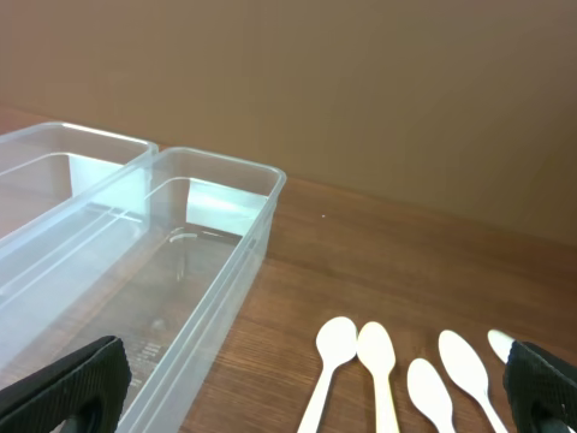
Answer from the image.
How far is the spoons at x=417, y=373 from where the fingertips are in inches? 10.7 inches
Would a 20 inches advance of the TCP along its approach vector fall short of the containers at x=128, y=265? Write 1 for yes and 0 for no. 0
Does the containers at x=128, y=265 lie left or right of the jaws? left
